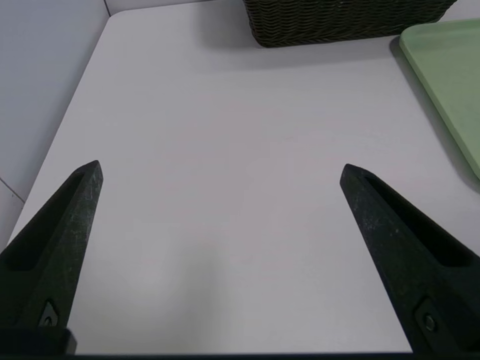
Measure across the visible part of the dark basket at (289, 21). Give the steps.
Physical size ≈ 21.6 cm
Opposite edges: (250, 23), (422, 23)
Apparent size = 422 - 250 = 172 px
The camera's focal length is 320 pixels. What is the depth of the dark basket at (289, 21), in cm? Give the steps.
Distance from the camera = focal length × physical size / apparent size = 320 × 21.6 / 172 = 40.2 cm
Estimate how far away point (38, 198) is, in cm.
33.7
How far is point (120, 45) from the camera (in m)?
0.506
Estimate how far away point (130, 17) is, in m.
0.559
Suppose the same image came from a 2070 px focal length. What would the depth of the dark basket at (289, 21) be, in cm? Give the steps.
Distance from the camera = focal length × physical size / apparent size = 2070 × 21.6 / 172 = 260.0 cm
